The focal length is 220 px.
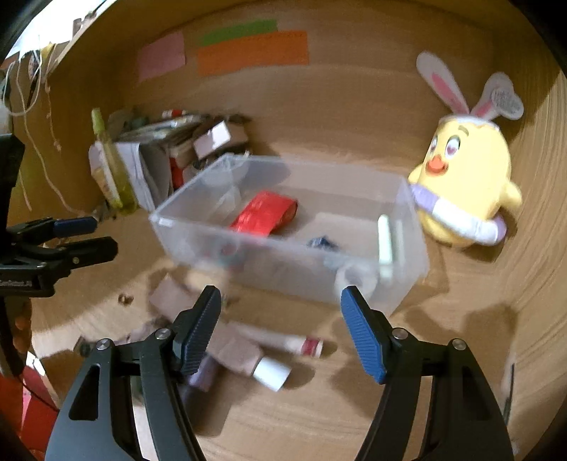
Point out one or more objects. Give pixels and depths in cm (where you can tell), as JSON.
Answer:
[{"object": "pale stick", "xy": [384, 245], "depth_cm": 23.8}, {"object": "clear plastic bin", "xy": [407, 198]}, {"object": "yellow bunny-eared plush", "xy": [463, 184], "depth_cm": 17.4}, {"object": "white gauze roll", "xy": [354, 280]}, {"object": "red packet", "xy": [264, 212], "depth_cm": 27.9}]

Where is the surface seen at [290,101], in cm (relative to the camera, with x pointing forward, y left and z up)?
(31.9, -1.8, 22.5)

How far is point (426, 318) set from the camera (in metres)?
0.174

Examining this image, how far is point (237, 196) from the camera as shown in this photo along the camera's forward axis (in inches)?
13.57

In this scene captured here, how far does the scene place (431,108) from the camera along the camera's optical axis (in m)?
0.240

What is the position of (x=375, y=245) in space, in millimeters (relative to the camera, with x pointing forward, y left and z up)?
(258, -122, -13)

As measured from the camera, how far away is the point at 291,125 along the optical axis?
34.6 cm

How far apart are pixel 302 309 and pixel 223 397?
0.365ft

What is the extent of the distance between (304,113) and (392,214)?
216 mm

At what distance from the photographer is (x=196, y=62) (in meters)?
0.301

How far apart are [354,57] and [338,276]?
31.8 centimetres

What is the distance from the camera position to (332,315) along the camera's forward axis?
19.4cm

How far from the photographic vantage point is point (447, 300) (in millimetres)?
184

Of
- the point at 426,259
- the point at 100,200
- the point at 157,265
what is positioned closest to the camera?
the point at 426,259

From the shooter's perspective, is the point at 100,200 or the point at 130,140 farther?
the point at 100,200

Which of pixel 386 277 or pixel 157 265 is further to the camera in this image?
pixel 157 265

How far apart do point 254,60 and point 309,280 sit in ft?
1.171

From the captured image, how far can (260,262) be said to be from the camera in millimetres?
188
